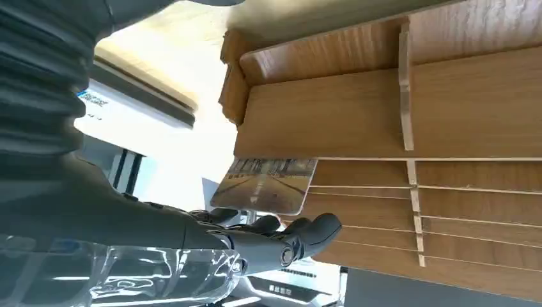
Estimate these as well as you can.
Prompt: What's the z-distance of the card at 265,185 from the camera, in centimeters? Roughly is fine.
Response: 16 centimeters

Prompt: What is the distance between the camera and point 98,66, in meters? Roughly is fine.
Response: 0.25 meters

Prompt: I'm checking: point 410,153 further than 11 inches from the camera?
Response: no

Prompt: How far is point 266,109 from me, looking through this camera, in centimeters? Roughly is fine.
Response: 18 centimeters

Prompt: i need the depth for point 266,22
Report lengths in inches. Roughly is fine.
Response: 7 inches

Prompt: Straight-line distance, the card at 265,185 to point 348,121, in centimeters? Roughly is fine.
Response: 6 centimeters

